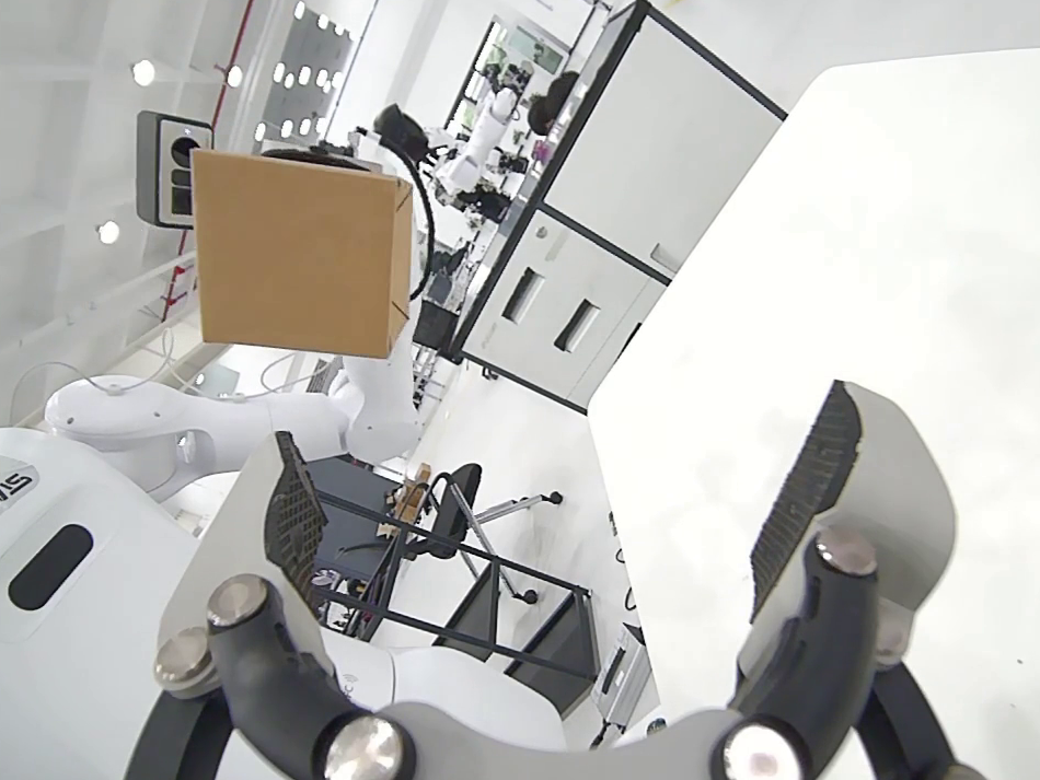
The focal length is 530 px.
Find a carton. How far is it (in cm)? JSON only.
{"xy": [302, 255], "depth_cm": 21.9}
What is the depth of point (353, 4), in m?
5.87
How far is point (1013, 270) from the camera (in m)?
0.33
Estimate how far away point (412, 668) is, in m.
0.48
